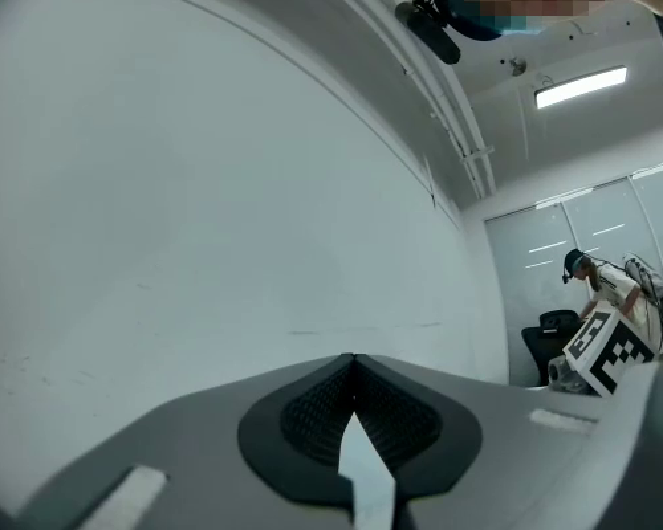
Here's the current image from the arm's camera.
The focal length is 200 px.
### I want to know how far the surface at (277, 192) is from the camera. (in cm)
50.9 cm

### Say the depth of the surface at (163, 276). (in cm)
30.5 cm

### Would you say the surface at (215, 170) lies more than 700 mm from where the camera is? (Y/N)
N

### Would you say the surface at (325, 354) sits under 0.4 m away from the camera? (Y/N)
N

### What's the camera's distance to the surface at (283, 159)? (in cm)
53.9 cm

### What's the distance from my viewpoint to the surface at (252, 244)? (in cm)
43.8 cm

